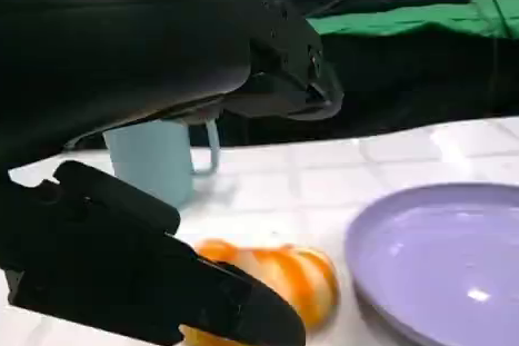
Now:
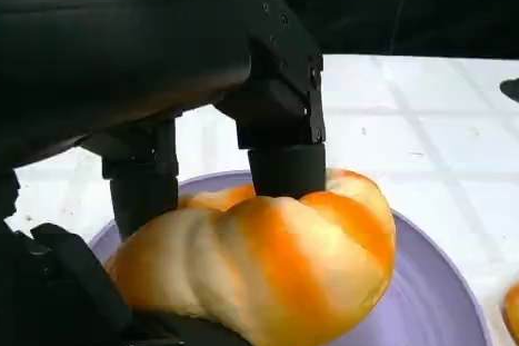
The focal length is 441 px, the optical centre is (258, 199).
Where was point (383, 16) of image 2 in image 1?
[476, 98]
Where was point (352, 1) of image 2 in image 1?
[447, 89]
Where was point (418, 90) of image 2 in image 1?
out of view
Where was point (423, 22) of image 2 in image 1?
[514, 99]
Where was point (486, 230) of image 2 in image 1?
out of view
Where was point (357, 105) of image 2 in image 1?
[492, 150]
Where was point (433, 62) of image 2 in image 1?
out of view
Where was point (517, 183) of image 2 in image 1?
out of view
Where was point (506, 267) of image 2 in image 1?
out of view
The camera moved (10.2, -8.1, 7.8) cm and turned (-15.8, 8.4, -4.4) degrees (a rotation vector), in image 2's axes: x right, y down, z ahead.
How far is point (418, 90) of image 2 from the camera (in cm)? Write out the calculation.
Same point in image 1: out of view, so can't triangulate
Estimated depth ≈ 41.8 cm
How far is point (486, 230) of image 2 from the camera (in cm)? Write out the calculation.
Same point in image 1: out of view, so can't triangulate
Estimated depth ≈ 27.9 cm
